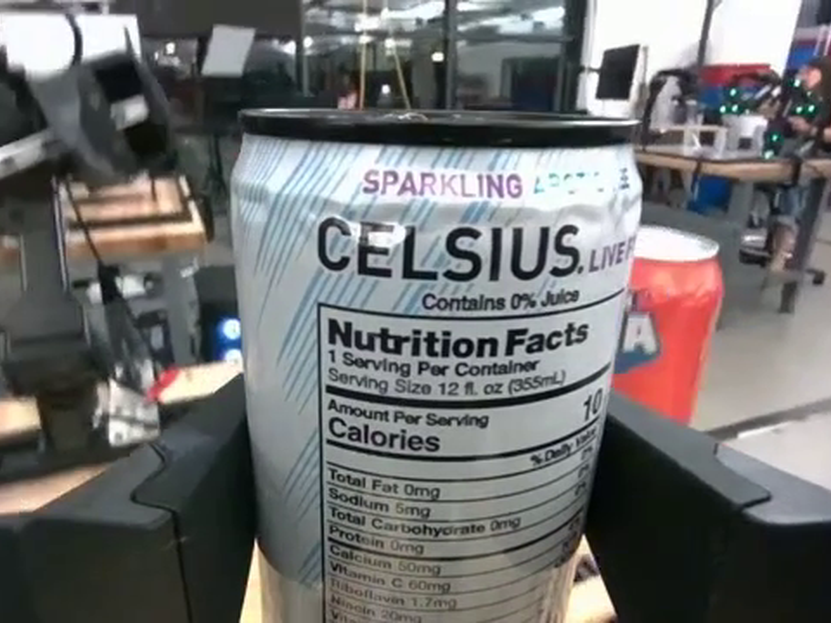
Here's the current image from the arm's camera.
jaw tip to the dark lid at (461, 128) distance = 2.4 inches
